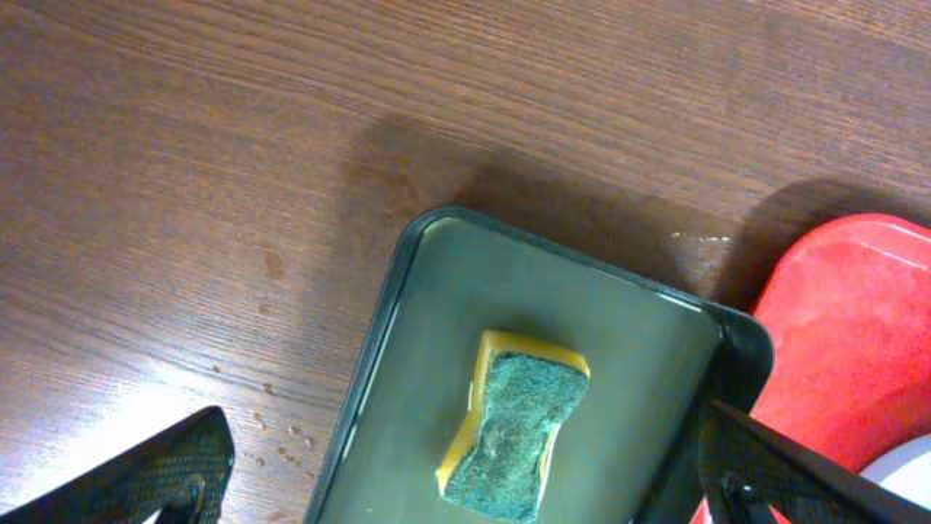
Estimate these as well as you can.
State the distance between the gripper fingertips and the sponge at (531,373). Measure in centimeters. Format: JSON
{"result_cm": 14.4}
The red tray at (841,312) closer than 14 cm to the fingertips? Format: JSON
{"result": false}
